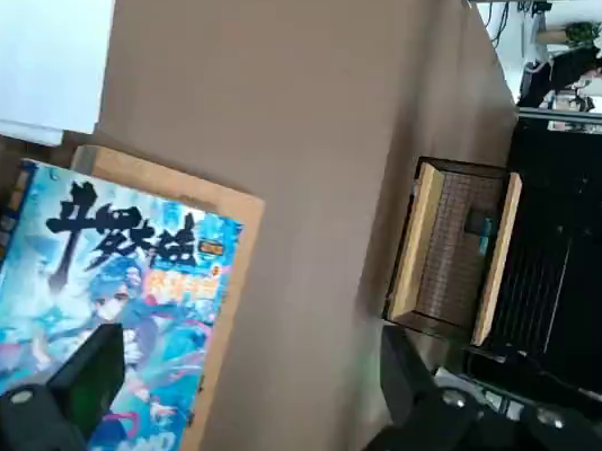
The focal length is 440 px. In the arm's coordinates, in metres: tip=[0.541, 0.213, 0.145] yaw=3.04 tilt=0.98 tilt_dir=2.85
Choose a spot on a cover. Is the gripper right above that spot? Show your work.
Cover: at (100, 285)
Going straight down, the gripper lands at: (85, 258)
Offset right in the picture: about 0.006 m
Offset up in the picture: about -0.018 m
Picture right, in the arm's axes = (cos(yaw), sin(yaw)) = (cos(3.04), sin(3.04)) = (-0.995, 0.101)
Picture up, in the arm's axes = (-sin(yaw), cos(yaw)) = (-0.101, -0.995)
Move = offset right * picture right + offset up * picture up = 0.006 * (-0.995, 0.101) + (-0.018) * (-0.101, -0.995) = (-0.004, 0.019) m
Target = tip + move = (0.541, 0.213) + (-0.004, 0.019) = (0.537, 0.232) m
Distance to move = sqrt((-0.004)^2 + 0.019^2) = 0.019 m
Lined up (within 0.02 m)? 0.019 < 0.02, so yes
